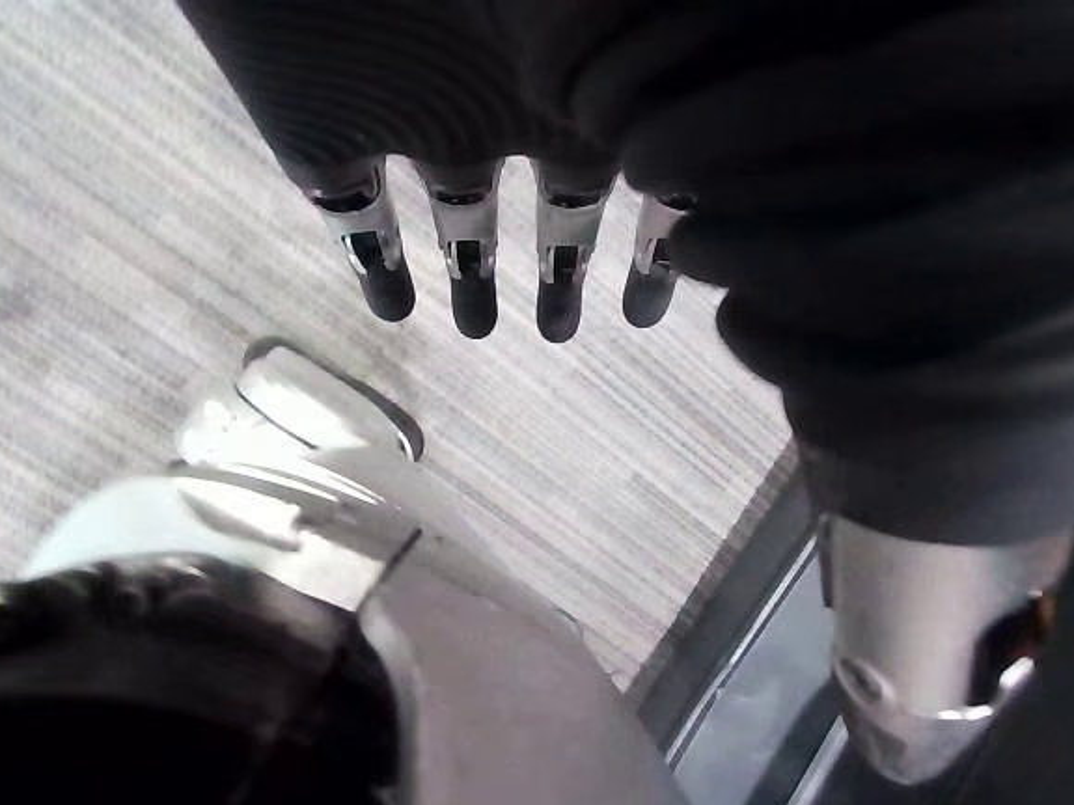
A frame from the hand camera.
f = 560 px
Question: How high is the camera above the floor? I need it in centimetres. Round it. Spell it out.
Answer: Sixty-two centimetres.

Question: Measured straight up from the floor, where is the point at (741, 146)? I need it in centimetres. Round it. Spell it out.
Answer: Fifty-seven centimetres.

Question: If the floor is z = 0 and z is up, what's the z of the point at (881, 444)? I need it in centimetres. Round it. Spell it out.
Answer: Fifty-seven centimetres.

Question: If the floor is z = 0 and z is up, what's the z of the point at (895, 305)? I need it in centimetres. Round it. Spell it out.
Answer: Fifty-seven centimetres.

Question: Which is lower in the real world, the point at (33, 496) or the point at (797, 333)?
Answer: The point at (33, 496).

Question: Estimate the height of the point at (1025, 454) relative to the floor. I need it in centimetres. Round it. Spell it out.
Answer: Fifty-seven centimetres.

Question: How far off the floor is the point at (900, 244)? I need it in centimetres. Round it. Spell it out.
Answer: Fifty-eight centimetres.

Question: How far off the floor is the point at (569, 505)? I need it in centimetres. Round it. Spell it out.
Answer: Zero centimetres.

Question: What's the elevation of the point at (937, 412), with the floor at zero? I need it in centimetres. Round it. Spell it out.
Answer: Fifty-seven centimetres.

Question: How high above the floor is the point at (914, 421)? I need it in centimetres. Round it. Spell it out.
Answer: Fifty-seven centimetres.

